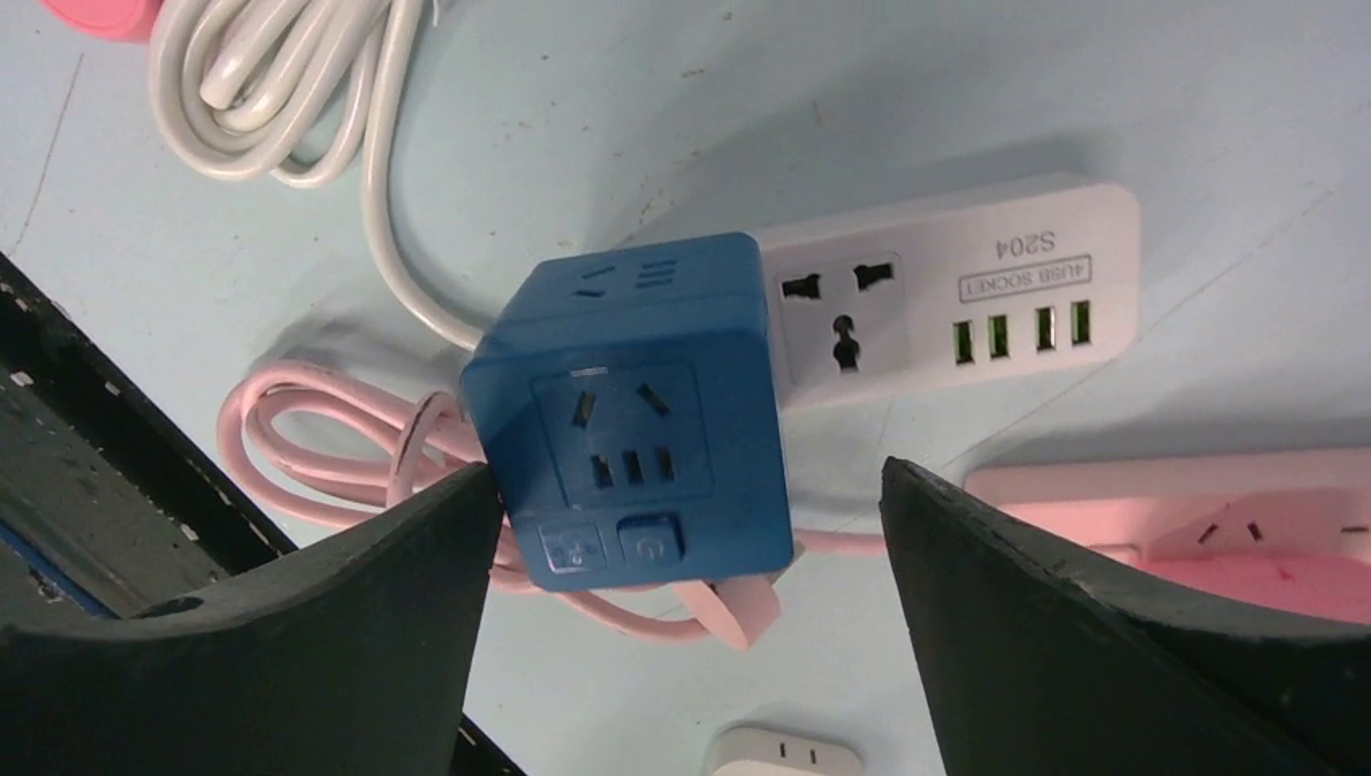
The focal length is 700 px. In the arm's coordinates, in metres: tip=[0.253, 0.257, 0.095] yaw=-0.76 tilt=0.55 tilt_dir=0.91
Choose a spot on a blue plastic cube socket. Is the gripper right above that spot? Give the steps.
Blue plastic cube socket: pixel (616, 379)
Where the gripper would land: (688, 470)
Gap right in the image ~ -0.013 m
Gap up in the image ~ 0.024 m
Image right, in the arm's axes = (cos(yaw), sin(yaw)) = (cos(-0.76), sin(-0.76)) = (0.725, -0.689)
Image up, in the arm's axes = (-sin(yaw), cos(yaw)) = (0.689, 0.725)
Move = gap right * image right + gap up * image up = -0.013 * (0.725, -0.689) + 0.024 * (0.689, 0.725) = (0.007, 0.026) m
Target = tip + move = (0.253, 0.257) + (0.007, 0.026) = (0.260, 0.283) m
Distance to move = sqrt(0.007**2 + 0.026**2) = 0.027 m
Lined up (within 0.02 m)? 0.027 >= 0.02, so no
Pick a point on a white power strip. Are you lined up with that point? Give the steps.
White power strip: pixel (969, 286)
Where the gripper would land: (688, 470)
Gap right in the image ~ 0.072 m
Gap up in the image ~ 0.030 m
Image right, in the arm's axes = (cos(yaw), sin(yaw)) = (cos(-0.76), sin(-0.76)) = (0.725, -0.689)
Image up, in the arm's axes = (-sin(yaw), cos(yaw)) = (0.689, 0.725)
Move = gap right * image right + gap up * image up = 0.072 * (0.725, -0.689) + 0.030 * (0.689, 0.725) = (0.073, -0.028) m
Target = tip + move = (0.253, 0.257) + (0.073, -0.028) = (0.326, 0.229) m
Distance to move = sqrt(0.073**2 + (-0.028)**2) = 0.078 m
Lined up (within 0.02 m)? 0.078 >= 0.02, so no
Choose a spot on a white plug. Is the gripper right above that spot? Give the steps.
White plug: pixel (768, 744)
Where the gripper would land: (688, 470)
Gap right in the image ~ 0.028 m
Gap up in the image ~ -0.167 m
Image right, in the arm's axes = (cos(yaw), sin(yaw)) = (cos(-0.76), sin(-0.76)) = (0.725, -0.689)
Image up, in the arm's axes = (-sin(yaw), cos(yaw)) = (0.689, 0.725)
Move = gap right * image right + gap up * image up = 0.028 * (0.725, -0.689) + (-0.167) * (0.689, 0.725) = (-0.095, -0.140) m
Target = tip + move = (0.253, 0.257) + (-0.095, -0.140) = (0.158, 0.117) m
Distance to move = sqrt((-0.095)**2 + (-0.140)**2) = 0.169 m
Lined up (within 0.02 m)? 0.169 >= 0.02, so no
